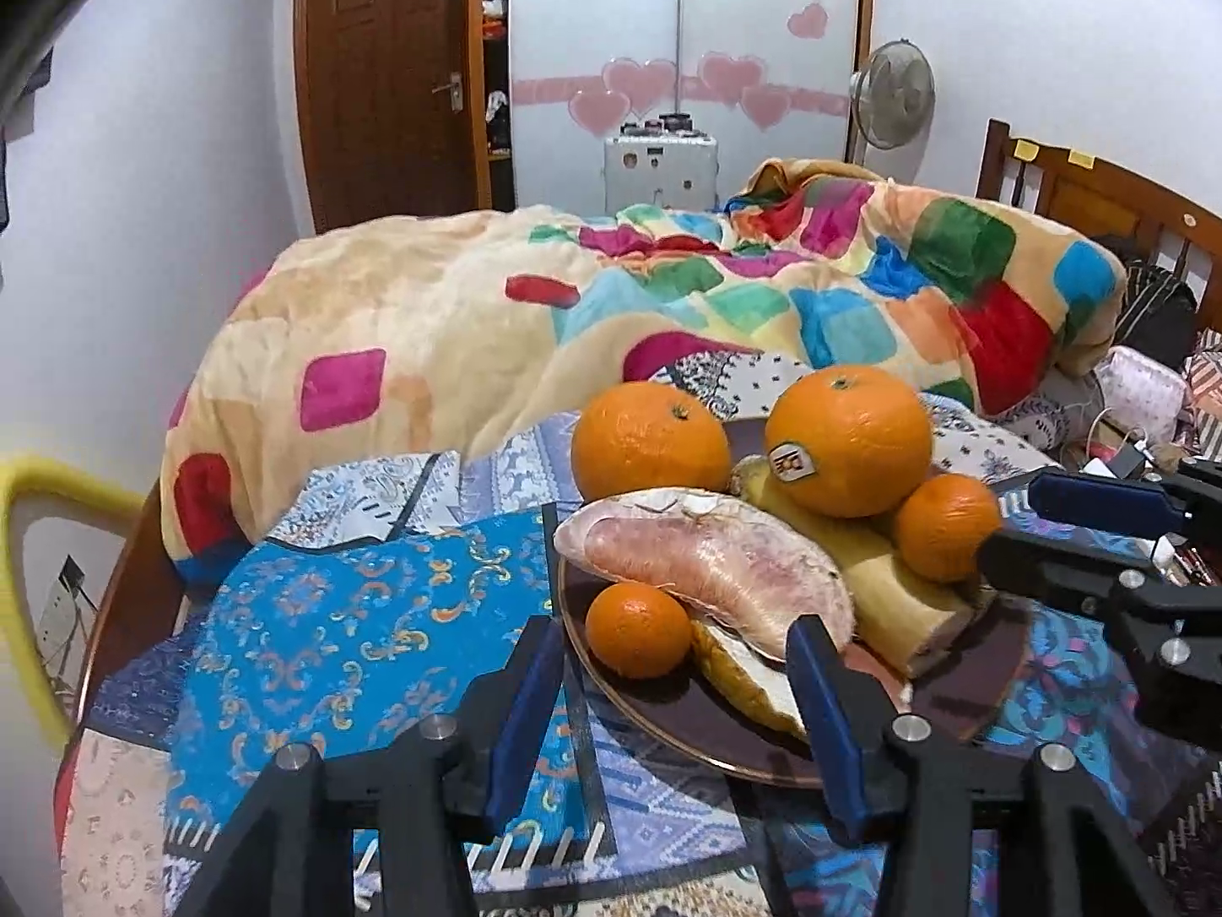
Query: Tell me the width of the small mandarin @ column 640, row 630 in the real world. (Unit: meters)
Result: 0.035 meters
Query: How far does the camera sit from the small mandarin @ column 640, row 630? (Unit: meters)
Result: 0.154 meters
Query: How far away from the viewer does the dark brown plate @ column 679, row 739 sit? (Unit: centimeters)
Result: 14.3 centimeters
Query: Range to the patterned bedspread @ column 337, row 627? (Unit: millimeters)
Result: 189 millimeters
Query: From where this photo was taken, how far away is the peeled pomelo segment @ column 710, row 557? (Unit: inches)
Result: 6.7 inches
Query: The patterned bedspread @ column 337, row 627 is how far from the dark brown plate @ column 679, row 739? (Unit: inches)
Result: 6.2 inches
